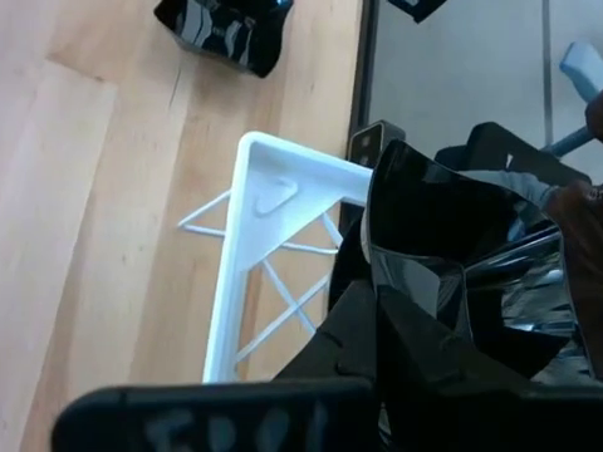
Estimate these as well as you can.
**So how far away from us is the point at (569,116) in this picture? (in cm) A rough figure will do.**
203cm

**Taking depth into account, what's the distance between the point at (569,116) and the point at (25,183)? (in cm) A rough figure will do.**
245cm

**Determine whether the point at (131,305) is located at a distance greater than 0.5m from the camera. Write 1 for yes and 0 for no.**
0

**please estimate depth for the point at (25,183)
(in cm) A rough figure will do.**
26cm

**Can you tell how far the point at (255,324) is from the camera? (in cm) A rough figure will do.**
31cm

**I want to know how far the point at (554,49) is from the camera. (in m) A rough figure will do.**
2.08m

